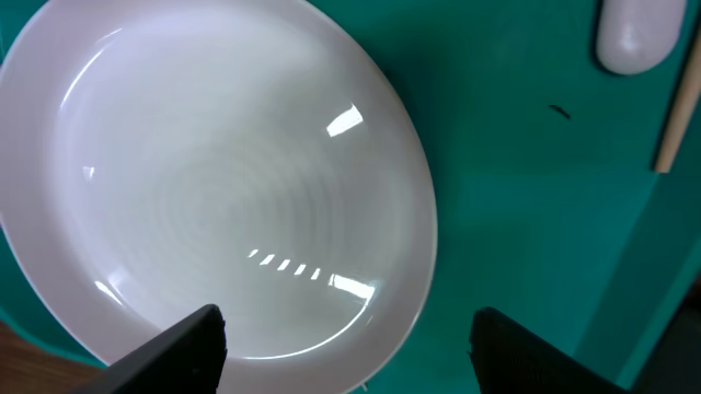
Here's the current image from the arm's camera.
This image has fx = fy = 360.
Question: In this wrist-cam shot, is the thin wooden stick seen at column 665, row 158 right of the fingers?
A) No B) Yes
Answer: B

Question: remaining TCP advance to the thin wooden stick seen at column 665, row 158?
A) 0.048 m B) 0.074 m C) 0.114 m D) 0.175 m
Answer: A

